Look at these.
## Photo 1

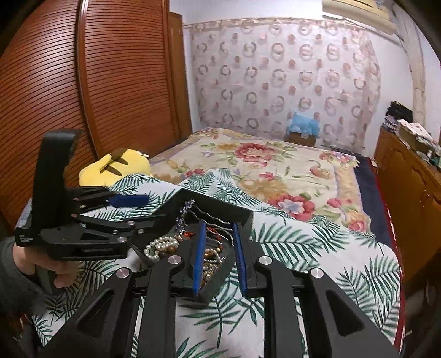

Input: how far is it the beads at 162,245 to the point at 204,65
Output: approximately 223.1 cm
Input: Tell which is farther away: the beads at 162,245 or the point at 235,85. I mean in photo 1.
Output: the point at 235,85
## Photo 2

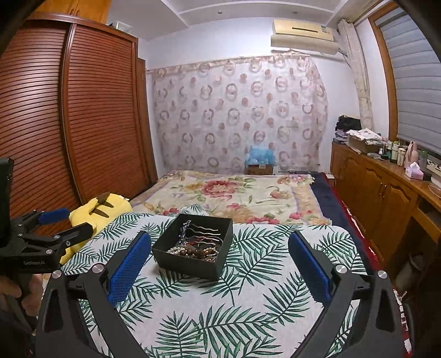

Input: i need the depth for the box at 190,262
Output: approximately 26.1 cm
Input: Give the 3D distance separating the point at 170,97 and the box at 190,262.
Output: approximately 228.9 cm
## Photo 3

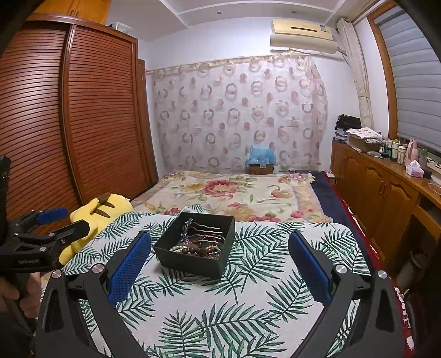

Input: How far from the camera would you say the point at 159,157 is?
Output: approximately 237.4 cm
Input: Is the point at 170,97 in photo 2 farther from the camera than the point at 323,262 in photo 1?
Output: yes
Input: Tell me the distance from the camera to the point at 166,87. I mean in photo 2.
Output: approximately 197.0 cm
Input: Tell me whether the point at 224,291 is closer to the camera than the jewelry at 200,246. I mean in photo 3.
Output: yes
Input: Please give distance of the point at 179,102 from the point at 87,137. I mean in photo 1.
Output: approximately 84.1 cm
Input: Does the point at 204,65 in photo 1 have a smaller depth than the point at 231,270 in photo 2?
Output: no
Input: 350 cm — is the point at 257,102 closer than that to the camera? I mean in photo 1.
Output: yes
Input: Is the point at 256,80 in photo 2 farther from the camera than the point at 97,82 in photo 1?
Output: yes
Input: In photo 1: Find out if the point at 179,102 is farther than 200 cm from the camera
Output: no
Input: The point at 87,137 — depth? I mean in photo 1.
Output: approximately 69.3 cm
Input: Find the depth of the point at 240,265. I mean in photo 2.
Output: approximately 29.9 cm
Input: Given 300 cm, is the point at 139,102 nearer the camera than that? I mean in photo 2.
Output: yes
